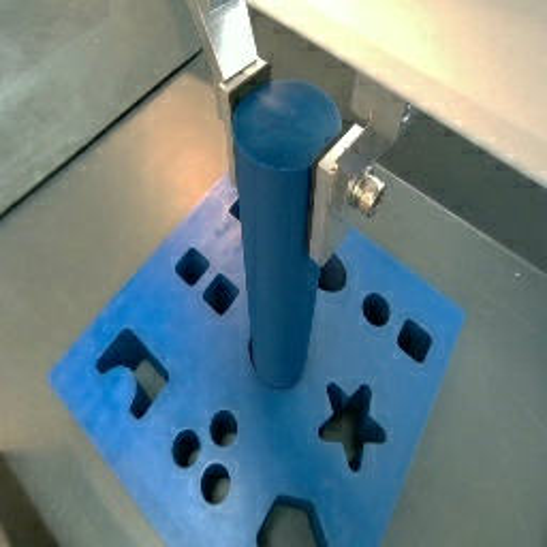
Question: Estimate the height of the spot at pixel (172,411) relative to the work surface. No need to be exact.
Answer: approx. 5 centimeters

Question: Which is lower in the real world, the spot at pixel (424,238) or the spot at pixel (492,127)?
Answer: the spot at pixel (424,238)

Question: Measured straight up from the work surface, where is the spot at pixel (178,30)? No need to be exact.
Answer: approx. 3 centimeters

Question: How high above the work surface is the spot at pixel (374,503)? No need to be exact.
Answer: approx. 5 centimeters

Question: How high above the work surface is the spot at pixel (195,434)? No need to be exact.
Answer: approx. 4 centimeters

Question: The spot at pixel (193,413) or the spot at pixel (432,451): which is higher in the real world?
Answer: the spot at pixel (193,413)

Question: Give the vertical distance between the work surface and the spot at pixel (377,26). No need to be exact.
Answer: approx. 24 centimeters

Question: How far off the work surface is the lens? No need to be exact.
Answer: approx. 28 centimeters

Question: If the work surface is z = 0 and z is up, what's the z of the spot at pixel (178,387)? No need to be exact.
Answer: approx. 5 centimeters

